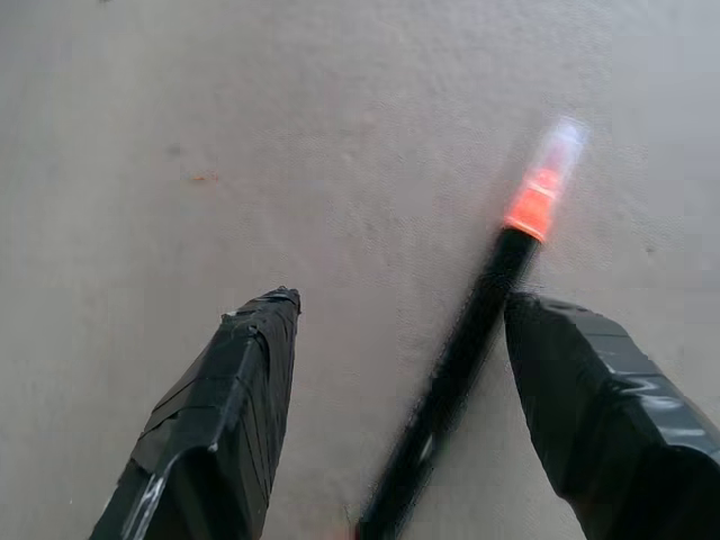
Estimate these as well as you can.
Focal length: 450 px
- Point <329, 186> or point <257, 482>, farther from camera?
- Point <329, 186>.
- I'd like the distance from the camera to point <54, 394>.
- Roughly 118 millimetres.
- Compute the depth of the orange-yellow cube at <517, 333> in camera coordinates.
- Not in the image.
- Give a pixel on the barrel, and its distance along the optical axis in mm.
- <473, 339>, 103 millimetres
